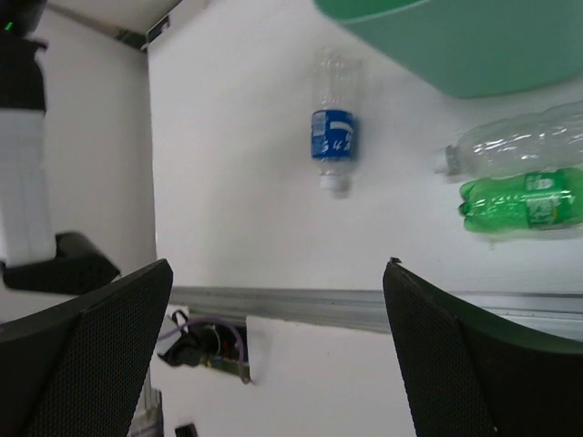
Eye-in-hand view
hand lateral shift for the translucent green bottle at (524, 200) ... 23.9 cm to the right
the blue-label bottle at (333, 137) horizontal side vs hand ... right
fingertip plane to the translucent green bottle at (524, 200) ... 16.3 cm
